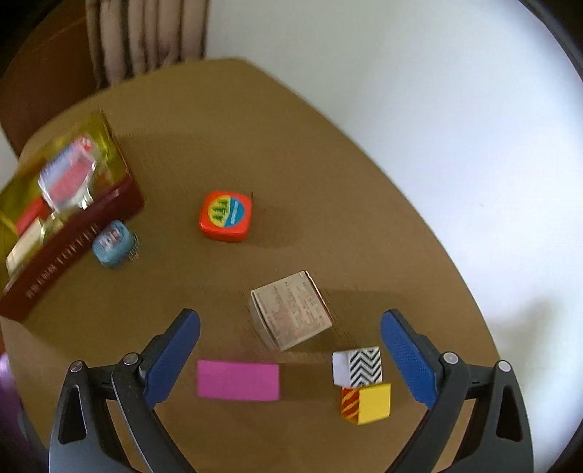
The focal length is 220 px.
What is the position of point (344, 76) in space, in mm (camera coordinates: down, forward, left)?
(-253, 258, -83)

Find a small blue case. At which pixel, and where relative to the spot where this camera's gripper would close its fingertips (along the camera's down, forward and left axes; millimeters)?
(113,244), offset (-38, 26, 157)

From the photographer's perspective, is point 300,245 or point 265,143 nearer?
point 300,245

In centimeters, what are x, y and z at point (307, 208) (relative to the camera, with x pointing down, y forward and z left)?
(-4.0, 24.0, -2.0)

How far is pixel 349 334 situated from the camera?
0.190 metres

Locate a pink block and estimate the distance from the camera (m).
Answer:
(239,380), 0.141 m

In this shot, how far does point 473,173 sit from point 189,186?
1.050ft

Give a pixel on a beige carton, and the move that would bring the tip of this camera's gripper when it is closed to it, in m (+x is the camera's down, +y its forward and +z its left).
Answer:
[292, 309], offset (0.006, 0.016, -0.001)

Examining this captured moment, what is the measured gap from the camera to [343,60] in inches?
9.37

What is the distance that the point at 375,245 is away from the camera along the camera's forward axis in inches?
9.43

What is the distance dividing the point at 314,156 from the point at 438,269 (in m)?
0.225

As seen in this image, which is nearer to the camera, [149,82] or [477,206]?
[477,206]

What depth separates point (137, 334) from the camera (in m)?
0.149

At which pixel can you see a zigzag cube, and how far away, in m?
[359, 366], 0.152 m

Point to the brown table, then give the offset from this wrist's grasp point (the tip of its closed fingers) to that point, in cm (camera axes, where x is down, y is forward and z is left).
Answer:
[255,127], offset (-20.5, 15.7, 4.8)

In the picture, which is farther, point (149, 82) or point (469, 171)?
point (149, 82)

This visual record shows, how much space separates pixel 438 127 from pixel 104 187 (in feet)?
1.159

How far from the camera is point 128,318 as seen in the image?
152 millimetres

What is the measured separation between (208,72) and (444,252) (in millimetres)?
557

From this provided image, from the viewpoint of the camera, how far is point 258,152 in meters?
0.264

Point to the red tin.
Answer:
(73, 247)

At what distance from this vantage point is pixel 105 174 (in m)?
0.150

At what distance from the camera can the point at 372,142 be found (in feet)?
0.935
